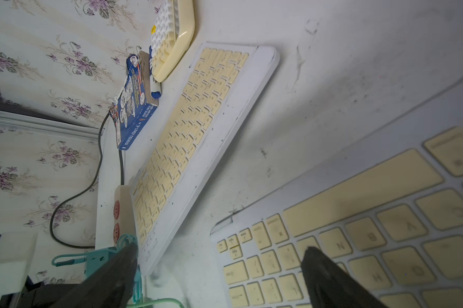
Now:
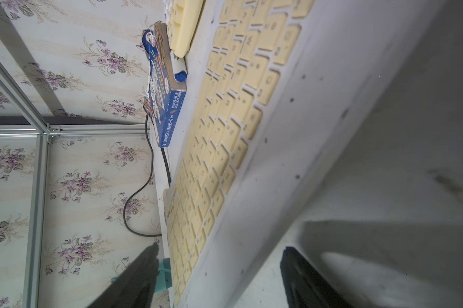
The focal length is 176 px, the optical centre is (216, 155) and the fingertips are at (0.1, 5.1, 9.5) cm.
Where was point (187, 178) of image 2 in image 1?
[156, 172]
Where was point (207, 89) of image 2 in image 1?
[182, 104]
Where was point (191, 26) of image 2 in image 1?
[172, 65]
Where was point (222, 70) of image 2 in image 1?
[193, 95]
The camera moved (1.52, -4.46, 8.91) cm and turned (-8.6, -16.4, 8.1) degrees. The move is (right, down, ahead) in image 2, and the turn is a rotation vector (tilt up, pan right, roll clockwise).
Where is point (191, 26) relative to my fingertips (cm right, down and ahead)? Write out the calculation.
Same point in image 1: (172, 65)
Lens distortion: small, but non-square pixels can throw off triangulation
Estimated depth ≈ 21.2 cm
Right of the camera ≈ -3.0 cm
Down from the camera ≈ -14.6 cm
Offset = (right, down, depth) - fingertips = (-3.0, -14.6, 21.2) - (0.1, 5.1, 9.5) = (-3.1, -19.7, 11.7) cm
Between the fingers? no
